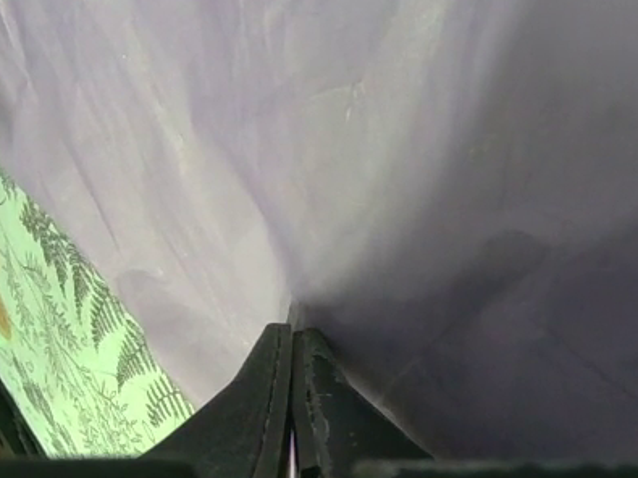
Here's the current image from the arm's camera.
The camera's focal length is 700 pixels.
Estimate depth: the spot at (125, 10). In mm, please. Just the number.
160

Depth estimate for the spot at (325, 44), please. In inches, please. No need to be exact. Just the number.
5

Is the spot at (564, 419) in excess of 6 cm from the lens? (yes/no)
Yes

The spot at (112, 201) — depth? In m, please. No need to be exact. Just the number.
0.18

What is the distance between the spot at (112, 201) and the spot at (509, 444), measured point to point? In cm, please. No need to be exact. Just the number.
12

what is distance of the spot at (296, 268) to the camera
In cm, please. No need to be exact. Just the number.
14

